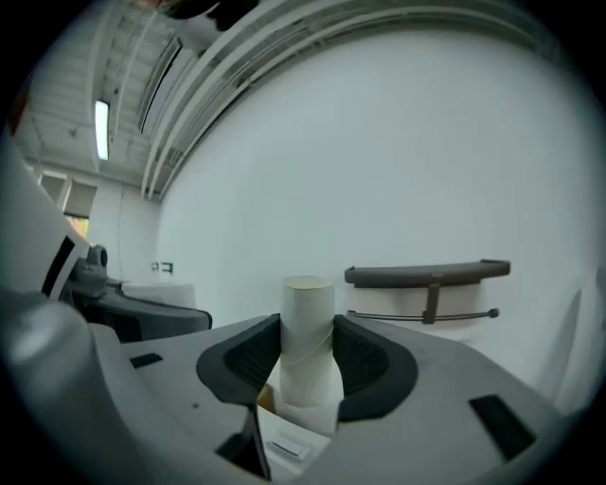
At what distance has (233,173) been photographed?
67.1cm

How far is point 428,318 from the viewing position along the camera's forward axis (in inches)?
6.79

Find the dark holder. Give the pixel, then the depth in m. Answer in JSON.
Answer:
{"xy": [427, 273], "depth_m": 0.171}

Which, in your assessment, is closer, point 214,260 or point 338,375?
point 338,375

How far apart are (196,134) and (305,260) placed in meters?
1.97

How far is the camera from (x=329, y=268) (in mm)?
354

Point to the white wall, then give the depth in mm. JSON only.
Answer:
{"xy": [379, 142], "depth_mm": 321}

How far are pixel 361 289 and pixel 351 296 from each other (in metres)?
0.03

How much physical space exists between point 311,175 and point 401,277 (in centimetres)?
37.2

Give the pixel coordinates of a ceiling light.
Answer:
(102, 129)

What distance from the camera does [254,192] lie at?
546mm

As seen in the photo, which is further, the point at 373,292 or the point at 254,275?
the point at 254,275

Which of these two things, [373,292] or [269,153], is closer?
[373,292]

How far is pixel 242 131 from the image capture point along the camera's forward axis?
0.73 metres

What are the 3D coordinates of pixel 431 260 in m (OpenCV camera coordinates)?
(0.266, 0.033, 0.243)

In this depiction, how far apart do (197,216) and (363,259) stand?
1060 mm

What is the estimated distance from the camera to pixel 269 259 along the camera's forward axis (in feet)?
1.50

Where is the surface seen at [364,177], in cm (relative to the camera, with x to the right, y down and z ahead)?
(15.3, -17.4, 33.6)

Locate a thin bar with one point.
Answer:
(418, 315)

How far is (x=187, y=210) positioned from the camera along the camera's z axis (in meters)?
1.00

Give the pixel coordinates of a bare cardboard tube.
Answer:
(309, 317)

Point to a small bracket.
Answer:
(166,269)

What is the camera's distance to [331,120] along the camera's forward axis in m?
0.41
